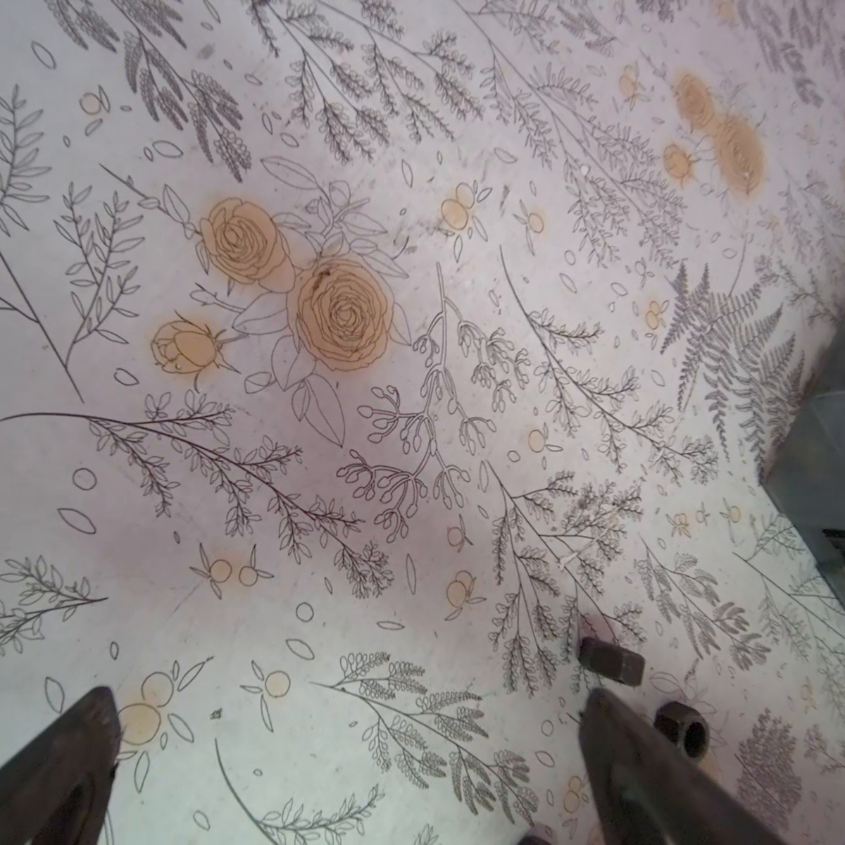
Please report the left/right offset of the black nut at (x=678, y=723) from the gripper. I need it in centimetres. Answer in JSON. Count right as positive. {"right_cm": 14.6}
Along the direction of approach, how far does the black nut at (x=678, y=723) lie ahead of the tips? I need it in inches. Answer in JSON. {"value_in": 2.9}
